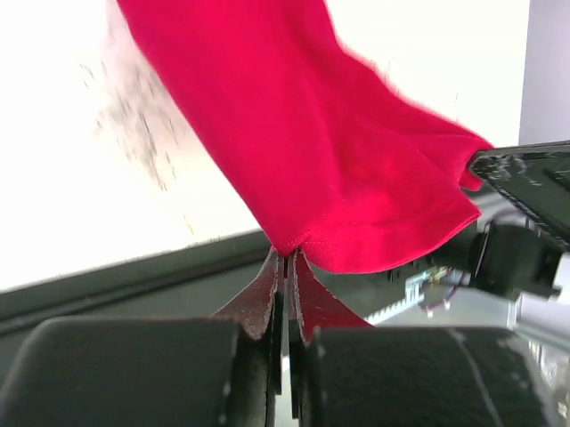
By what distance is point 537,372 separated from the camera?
0.03m

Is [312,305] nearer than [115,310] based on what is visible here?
Yes

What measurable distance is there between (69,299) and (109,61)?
0.17 metres

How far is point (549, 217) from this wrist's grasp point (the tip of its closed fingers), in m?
0.15

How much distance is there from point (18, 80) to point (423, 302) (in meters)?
0.51

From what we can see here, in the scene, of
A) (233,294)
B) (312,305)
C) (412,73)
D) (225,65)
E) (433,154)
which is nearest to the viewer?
(312,305)

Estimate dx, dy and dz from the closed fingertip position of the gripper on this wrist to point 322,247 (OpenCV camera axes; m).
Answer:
(0.016, -0.004, 0.003)

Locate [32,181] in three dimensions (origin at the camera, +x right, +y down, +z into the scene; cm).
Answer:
(-17.2, -2.2, 23.0)

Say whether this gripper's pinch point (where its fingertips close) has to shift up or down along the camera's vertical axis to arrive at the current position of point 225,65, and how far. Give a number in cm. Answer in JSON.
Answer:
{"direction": "up", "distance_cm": 11.8}

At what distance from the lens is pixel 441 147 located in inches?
8.11

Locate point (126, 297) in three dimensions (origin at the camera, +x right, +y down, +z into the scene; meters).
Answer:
(-0.130, 0.065, 0.274)

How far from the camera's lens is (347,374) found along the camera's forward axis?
0.099ft

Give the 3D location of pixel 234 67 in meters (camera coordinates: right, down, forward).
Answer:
(-0.037, -0.098, 0.229)

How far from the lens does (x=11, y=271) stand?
23.1 centimetres

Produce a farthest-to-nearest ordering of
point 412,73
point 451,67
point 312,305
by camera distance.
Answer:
point 451,67 → point 412,73 → point 312,305

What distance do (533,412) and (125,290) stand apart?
0.953 ft

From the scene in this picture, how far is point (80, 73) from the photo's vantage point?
0.23 metres

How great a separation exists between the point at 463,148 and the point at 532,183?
1.60 inches

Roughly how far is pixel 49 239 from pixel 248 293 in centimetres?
21.3

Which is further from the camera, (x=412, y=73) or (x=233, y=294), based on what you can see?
(x=412, y=73)

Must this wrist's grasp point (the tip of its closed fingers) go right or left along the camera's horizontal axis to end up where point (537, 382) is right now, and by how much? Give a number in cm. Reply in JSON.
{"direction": "right", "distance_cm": 2.3}

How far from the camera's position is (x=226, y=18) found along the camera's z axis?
0.24 meters

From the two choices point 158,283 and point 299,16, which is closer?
point 299,16

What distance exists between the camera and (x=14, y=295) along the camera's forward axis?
23.4 centimetres

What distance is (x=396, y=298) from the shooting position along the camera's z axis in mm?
467

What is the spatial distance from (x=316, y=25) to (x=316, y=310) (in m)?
0.23

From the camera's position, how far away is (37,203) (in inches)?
9.18
